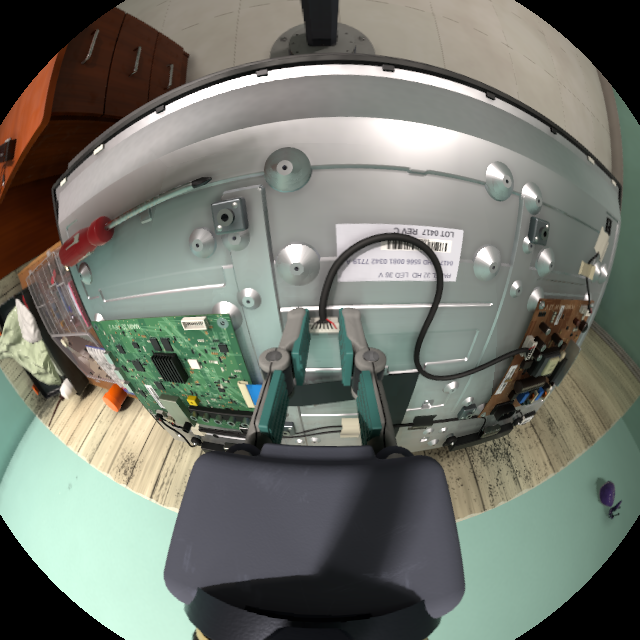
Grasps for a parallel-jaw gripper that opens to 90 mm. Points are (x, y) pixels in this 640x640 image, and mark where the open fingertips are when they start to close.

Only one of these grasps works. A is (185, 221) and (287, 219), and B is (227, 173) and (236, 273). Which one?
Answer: A

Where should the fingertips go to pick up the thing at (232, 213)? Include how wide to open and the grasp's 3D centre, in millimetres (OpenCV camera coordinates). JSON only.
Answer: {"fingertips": [[203, 230], [266, 220]], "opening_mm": 42, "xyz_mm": [-51, -56, 118]}

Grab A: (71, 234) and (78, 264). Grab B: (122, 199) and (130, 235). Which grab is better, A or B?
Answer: B

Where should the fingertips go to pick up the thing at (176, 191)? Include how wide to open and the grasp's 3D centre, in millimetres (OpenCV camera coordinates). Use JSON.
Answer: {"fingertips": [[97, 192], [112, 267]], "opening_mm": 65, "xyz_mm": [-172, -71, 110]}

